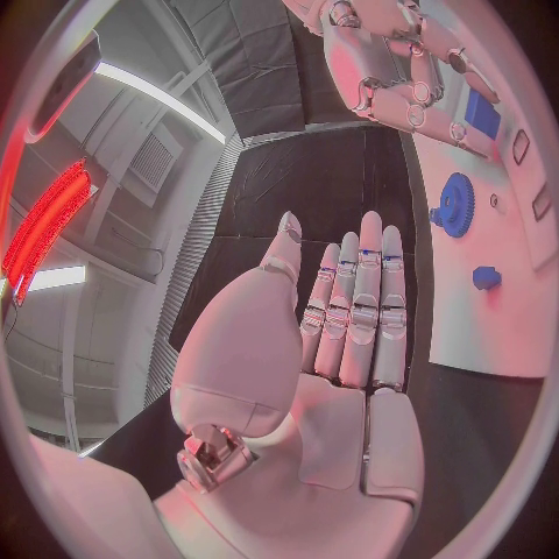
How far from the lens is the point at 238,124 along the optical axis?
104.3 centimetres

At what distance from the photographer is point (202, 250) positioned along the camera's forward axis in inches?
53.50

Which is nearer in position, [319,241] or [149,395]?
[319,241]

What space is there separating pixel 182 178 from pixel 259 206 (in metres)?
1.67

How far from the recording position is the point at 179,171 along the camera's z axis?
1.90m

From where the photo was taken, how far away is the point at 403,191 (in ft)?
1.99

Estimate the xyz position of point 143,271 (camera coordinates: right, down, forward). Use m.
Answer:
(-1.755, -0.090, 1.585)

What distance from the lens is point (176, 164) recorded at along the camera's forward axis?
1924mm

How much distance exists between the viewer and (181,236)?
1.64m

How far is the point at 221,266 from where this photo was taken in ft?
3.64

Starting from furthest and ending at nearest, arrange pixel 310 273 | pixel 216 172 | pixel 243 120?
pixel 216 172 → pixel 243 120 → pixel 310 273

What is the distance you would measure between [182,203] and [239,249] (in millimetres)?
1378

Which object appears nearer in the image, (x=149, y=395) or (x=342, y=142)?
(x=342, y=142)

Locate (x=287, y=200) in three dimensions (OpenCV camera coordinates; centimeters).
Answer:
(3.1, -40.2, 96.2)

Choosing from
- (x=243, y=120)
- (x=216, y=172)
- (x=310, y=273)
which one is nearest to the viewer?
(x=310, y=273)

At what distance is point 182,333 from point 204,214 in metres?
1.01

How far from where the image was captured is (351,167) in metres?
0.78

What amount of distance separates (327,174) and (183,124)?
248.6cm

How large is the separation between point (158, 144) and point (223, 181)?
133.3 cm

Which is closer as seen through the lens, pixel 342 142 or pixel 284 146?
pixel 342 142

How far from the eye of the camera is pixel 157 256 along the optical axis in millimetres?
1644

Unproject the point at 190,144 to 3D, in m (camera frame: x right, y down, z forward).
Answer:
(-1.490, -1.767, 1.995)

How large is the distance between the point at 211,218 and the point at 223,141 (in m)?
0.99
